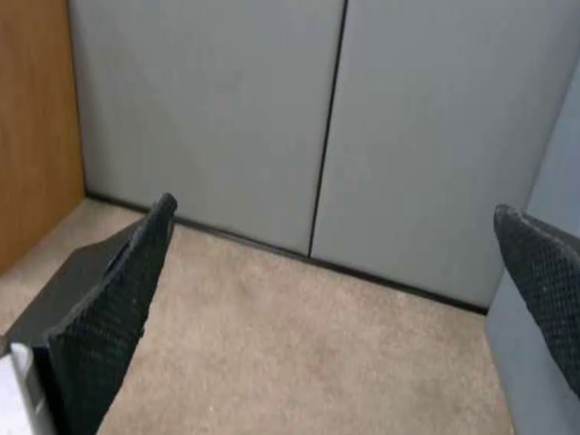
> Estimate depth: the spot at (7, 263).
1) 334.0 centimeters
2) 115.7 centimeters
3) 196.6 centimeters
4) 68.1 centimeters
4) 68.1 centimeters
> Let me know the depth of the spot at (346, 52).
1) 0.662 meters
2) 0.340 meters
1) 0.662 meters
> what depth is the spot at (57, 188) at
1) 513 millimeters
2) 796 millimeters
2) 796 millimeters
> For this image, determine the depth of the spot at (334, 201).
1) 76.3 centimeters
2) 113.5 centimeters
1) 76.3 centimeters
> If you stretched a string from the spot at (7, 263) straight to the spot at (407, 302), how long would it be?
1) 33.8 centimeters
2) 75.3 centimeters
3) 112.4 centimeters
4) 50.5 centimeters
2) 75.3 centimeters
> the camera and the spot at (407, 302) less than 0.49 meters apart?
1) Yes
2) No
2) No
